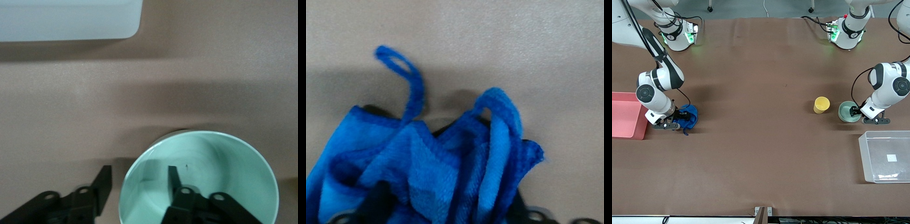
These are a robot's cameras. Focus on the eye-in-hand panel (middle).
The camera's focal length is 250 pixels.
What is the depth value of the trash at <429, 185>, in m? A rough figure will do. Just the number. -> 0.13
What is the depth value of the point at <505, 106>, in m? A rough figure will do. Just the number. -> 0.12
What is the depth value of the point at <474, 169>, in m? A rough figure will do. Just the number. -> 0.12
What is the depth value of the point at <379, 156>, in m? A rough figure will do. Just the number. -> 0.13
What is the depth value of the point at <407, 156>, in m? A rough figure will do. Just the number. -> 0.13
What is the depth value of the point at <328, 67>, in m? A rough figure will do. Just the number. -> 0.14
